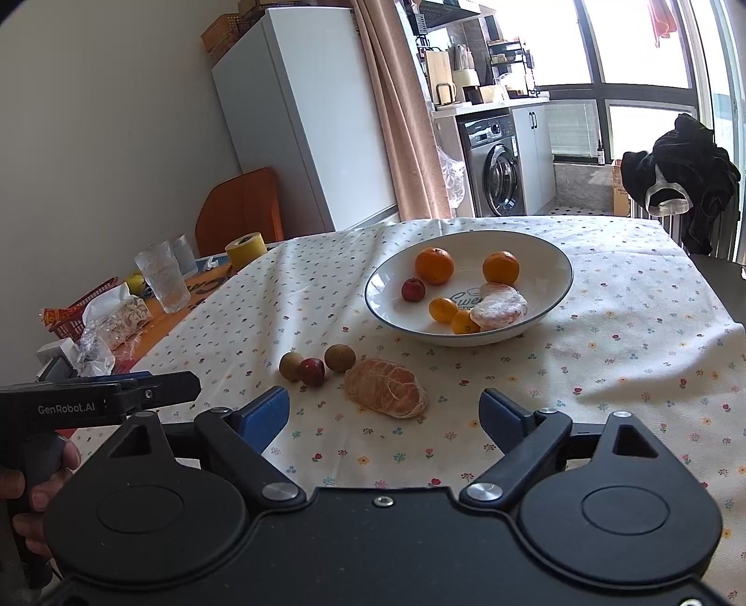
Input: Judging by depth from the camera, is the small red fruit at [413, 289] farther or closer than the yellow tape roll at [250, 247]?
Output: Closer.
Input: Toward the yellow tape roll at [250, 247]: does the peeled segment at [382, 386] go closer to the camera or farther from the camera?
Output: Farther.
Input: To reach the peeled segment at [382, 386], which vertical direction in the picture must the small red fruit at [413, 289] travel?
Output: Down.
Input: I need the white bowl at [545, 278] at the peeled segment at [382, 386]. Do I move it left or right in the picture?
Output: Left.
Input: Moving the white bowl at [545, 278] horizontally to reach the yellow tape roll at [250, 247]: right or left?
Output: Left.
